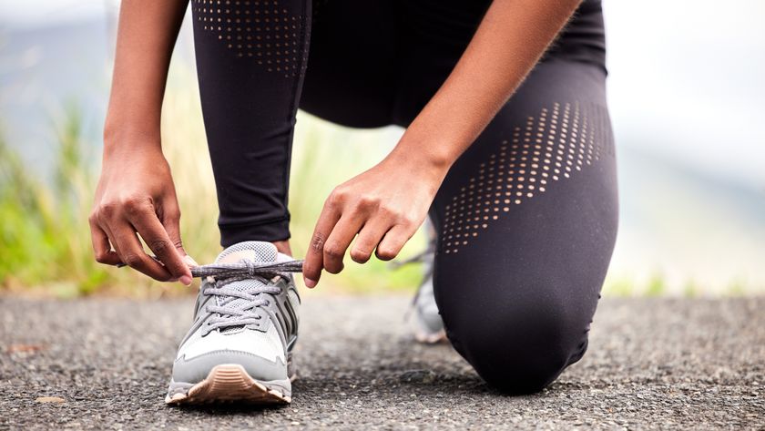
### Which object, the spot at 413,29 or the grey sneaker located at 239,331, has more distance to the camera?
I think the spot at 413,29.

### How far back from the lens is the shoe sole located at 229,389? Answer in inches.
Maybe 34.1 in.

### What's the length of the vector from the grey sneaker located at 239,331 to the shoe sole located at 229,389? Answer in inches.
I get 2.4 in.

### What's the distance to the spot at 529,203 from the camera position? Answer in inches.
The depth is 40.1 in.

### please estimate depth for the spot at 501,89
Answer in inches.
36.3 in or so.

